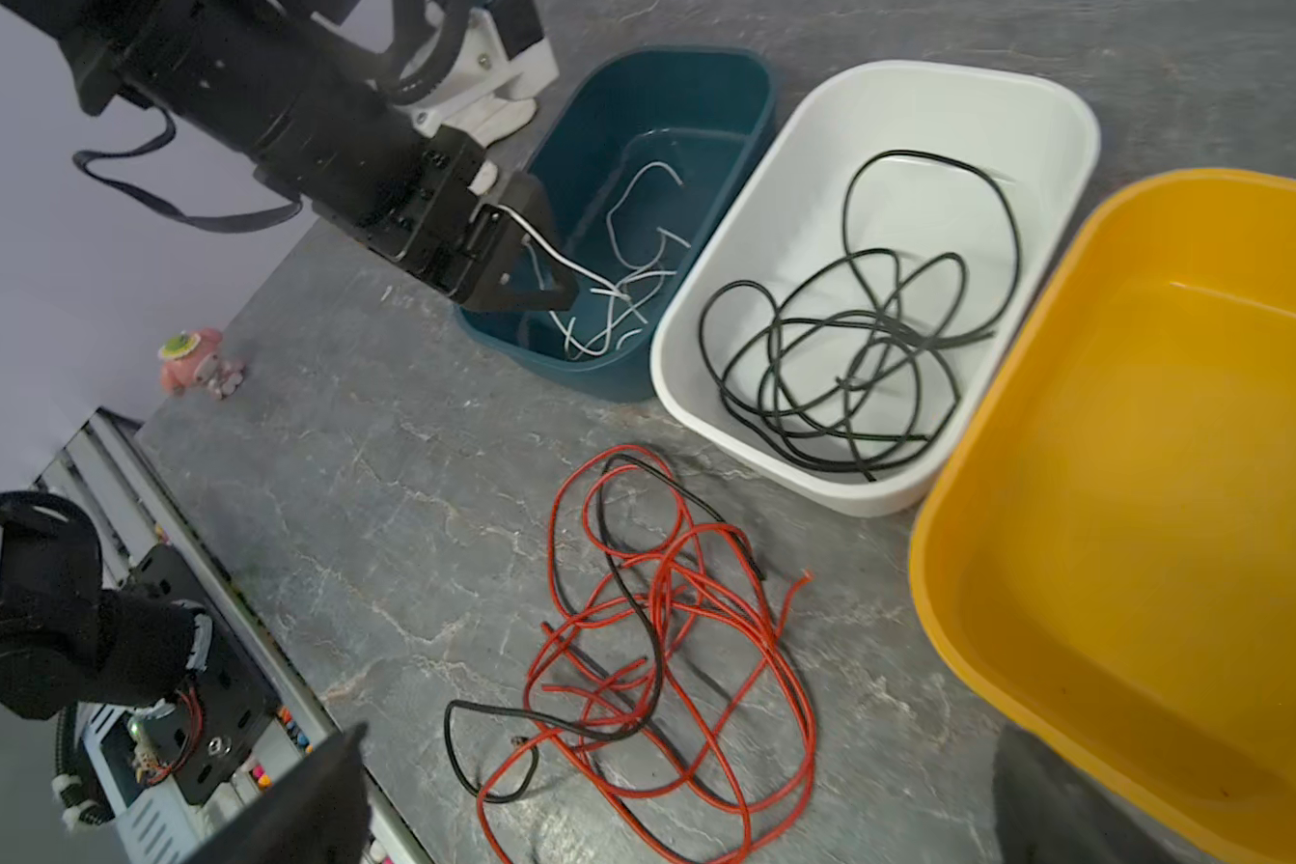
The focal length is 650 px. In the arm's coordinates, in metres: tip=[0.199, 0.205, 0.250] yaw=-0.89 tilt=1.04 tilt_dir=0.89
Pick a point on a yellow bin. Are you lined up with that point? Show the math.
Yellow bin: pixel (1245, 493)
Where the gripper would land if lowered vertically: (855, 792)
Offset right in the image ≈ 0.184 m
Offset up in the image ≈ 0.103 m
Image right, in the arm's axes = (cos(yaw), sin(yaw)) = (cos(-0.89), sin(-0.89)) = (0.629, -0.777)
Image up, in the arm's axes = (-sin(yaw), cos(yaw)) = (0.777, 0.629)
Move = offset right * image right + offset up * image up = 0.184 * (0.629, -0.777) + 0.103 * (0.777, 0.629) = (0.196, -0.078) m
Target = tip + move = (0.199, 0.205) + (0.196, -0.078) = (0.395, 0.127) m
Distance to move = sqrt(0.196^2 + (-0.078)^2) = 0.211 m
Lined up (within 0.02 m)? 0.211 >= 0.02, so no
